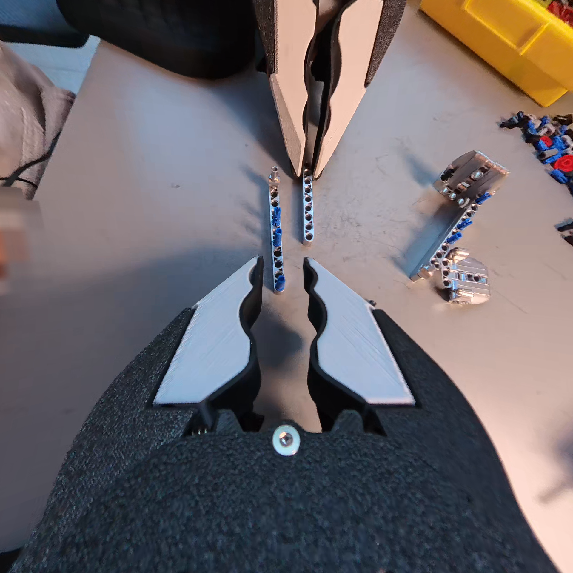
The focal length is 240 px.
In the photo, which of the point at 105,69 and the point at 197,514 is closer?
the point at 197,514

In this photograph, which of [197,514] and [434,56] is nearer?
[197,514]

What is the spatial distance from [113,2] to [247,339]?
1.018ft

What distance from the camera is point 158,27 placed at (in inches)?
7.86

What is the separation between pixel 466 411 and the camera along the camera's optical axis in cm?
6.1

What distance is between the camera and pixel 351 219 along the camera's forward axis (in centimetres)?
19.0

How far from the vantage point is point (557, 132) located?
240mm

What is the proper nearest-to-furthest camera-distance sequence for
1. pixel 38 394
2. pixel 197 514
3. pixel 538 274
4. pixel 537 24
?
pixel 197 514
pixel 38 394
pixel 538 274
pixel 537 24

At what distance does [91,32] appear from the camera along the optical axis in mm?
213

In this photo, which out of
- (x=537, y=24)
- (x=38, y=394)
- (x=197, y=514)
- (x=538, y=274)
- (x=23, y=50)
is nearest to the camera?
(x=197, y=514)

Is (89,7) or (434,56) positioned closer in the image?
(89,7)

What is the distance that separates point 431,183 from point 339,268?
0.122 metres

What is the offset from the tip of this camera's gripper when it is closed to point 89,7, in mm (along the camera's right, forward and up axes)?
(-166, 49, 220)

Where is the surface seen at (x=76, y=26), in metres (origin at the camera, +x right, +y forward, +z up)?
(-0.188, 0.215, 0.233)

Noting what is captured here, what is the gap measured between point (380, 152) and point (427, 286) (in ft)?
0.412

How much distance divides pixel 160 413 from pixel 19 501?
13.8 centimetres

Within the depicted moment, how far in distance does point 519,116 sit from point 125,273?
15.24 inches

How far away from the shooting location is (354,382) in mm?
68

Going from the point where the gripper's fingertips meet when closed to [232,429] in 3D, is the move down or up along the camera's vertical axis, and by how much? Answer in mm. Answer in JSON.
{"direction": "down", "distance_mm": 48}

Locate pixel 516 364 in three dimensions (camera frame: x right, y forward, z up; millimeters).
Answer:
(163, 170, -55)

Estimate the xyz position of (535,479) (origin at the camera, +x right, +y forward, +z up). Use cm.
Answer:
(15.4, 14.9, -12.0)

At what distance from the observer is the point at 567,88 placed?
227mm

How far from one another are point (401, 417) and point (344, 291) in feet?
0.182

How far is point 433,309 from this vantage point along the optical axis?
6.90 inches

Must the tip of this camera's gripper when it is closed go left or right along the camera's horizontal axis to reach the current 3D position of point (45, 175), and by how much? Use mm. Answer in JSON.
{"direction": "left", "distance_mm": 171}

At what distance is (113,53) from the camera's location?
21.1 cm

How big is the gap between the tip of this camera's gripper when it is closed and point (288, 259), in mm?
22
